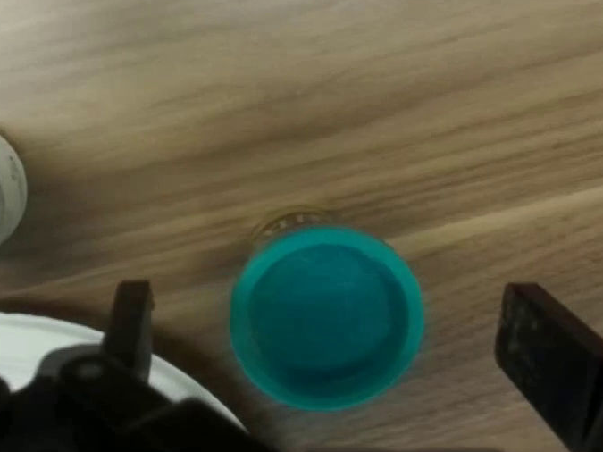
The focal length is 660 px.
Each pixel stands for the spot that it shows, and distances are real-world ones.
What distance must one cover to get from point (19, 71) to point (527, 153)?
16.7cm

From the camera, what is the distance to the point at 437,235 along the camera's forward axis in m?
0.231

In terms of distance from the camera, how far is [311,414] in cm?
24.2

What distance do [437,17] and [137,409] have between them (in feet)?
0.532

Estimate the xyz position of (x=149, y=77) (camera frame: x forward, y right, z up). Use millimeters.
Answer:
(204, -49, 48)

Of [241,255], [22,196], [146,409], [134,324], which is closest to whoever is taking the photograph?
[146,409]

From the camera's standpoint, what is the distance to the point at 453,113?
0.220 m

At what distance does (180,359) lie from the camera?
230mm

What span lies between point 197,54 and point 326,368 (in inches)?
4.09

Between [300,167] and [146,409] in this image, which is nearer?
[146,409]

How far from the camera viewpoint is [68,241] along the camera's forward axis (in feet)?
0.703

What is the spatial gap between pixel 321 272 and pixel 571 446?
2.62 inches

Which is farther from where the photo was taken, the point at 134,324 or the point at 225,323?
the point at 225,323

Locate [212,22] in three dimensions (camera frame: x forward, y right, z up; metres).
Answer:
(0.203, -0.028, 0.064)

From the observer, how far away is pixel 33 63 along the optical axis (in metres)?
0.198

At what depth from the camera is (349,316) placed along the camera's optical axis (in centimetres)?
17.9

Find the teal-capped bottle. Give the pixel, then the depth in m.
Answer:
(325, 319), 0.178 m

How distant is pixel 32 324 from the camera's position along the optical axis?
19.9 centimetres
